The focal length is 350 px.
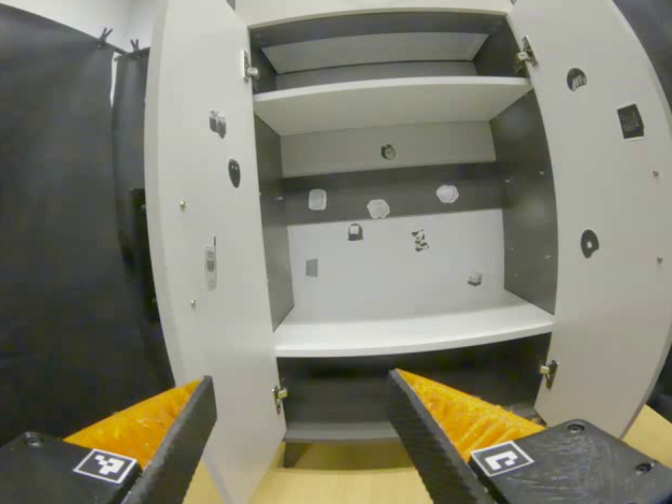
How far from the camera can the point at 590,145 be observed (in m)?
0.334

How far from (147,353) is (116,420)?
1.219 m

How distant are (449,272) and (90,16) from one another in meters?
1.812

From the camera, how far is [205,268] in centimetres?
32.0

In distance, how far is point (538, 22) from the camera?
1.103ft

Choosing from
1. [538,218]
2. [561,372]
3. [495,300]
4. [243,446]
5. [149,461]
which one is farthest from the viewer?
[495,300]

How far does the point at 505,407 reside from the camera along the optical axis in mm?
540

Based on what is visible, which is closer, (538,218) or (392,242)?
(538,218)

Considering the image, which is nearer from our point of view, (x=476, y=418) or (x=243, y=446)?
(x=476, y=418)

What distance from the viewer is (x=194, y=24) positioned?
0.915 ft

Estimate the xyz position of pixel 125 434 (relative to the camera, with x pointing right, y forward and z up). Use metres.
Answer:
(-0.069, 0.086, -0.074)

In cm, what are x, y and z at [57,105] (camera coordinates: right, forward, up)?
(-83.4, 69.2, 49.0)

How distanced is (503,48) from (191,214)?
63.0cm

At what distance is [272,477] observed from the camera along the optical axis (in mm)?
556

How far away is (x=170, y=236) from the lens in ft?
0.851

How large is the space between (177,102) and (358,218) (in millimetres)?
533

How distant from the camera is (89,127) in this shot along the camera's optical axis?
2.747 ft

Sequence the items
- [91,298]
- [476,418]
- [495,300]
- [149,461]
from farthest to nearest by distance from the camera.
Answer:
[91,298] → [495,300] → [476,418] → [149,461]

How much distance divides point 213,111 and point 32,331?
0.869 metres

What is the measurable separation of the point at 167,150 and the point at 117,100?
107.8 cm

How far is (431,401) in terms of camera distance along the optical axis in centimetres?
12.2

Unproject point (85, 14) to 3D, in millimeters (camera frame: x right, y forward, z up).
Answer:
(-1072, 835, 1170)

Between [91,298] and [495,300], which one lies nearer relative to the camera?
[495,300]
